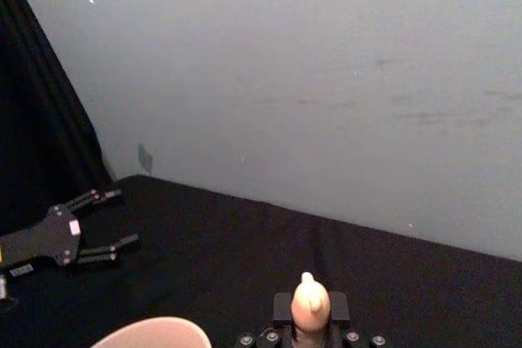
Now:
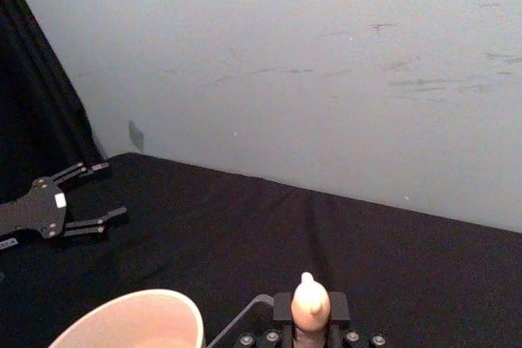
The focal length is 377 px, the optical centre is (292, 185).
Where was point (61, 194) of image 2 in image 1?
[75, 222]
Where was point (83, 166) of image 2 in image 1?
[96, 193]
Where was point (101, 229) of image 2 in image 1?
[113, 256]
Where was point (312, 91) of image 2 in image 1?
[319, 121]
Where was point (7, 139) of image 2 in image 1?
[20, 162]
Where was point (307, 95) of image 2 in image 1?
[313, 125]
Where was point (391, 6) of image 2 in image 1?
[394, 44]
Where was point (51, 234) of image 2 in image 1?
[66, 261]
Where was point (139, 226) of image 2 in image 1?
[148, 250]
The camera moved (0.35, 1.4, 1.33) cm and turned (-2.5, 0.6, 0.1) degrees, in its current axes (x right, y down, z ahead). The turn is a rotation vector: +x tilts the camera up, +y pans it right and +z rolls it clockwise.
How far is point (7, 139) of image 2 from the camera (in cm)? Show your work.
Same point in image 1: (20, 162)
Lens distortion: small
With the camera's turn undone = (20, 162) rotated by (2.5, -0.6, -0.1) degrees = (13, 146)
Shift in y = 146 - 139 = 7 px, too small to triangulate
Estimated depth ≈ 85.4 cm
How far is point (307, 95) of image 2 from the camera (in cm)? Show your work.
Same point in image 1: (313, 125)
Lens distortion: small
With the camera's turn undone = (313, 125) rotated by (2.5, -0.6, -0.1) degrees = (309, 108)
Shift in y = 108 - 95 = 13 px
Pixels from centre = 108 - 185 = -77 px
Depth = (focal length · move down - pixels from centre · move ahead) / shift = (377 · 1.4 - (-77) · 1.33) / 13 = (527.8 - (-102.41)) / 13 = 630.21 / 13 = 48.5 cm
